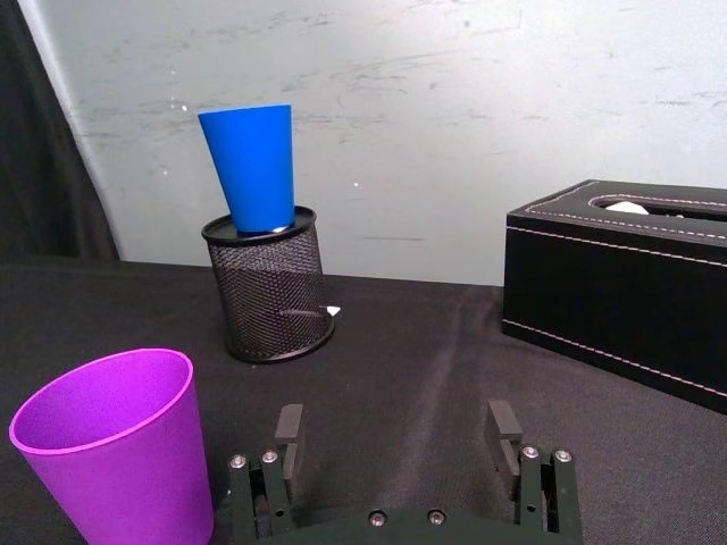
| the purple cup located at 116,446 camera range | 14.3 cm |
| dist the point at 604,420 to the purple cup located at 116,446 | 24.2 cm |
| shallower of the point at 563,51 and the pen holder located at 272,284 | The pen holder located at 272,284 |
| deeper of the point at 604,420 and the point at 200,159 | The point at 200,159 |
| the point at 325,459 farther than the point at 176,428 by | 8.0 cm |
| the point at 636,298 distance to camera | 26.1 cm |
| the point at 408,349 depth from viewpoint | 33.6 cm |
